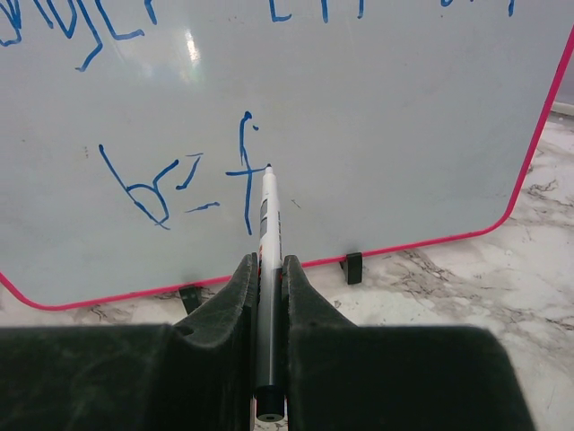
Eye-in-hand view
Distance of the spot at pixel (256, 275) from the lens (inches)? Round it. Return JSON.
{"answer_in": 5}
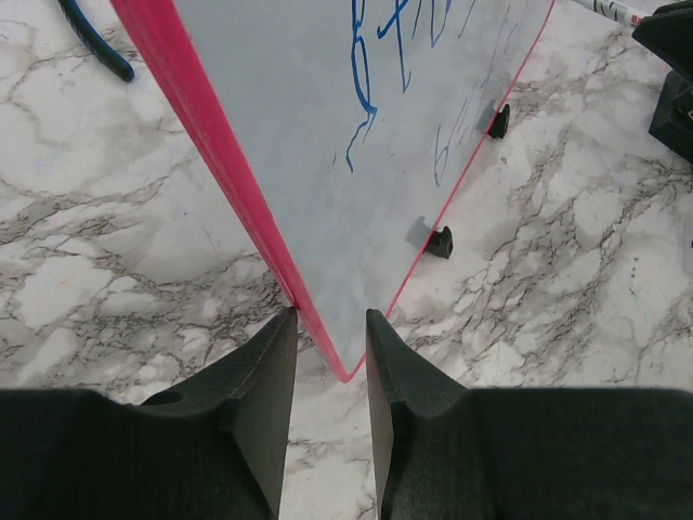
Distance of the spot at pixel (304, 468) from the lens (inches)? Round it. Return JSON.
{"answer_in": 12}
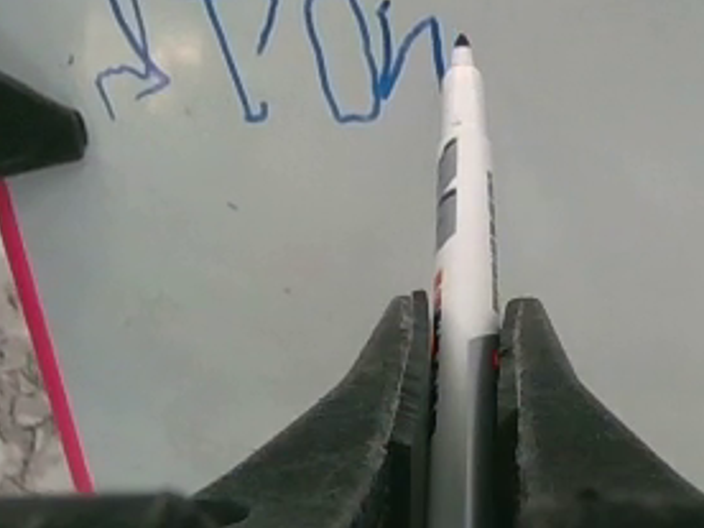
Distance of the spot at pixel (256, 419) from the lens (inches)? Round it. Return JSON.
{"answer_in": 12}
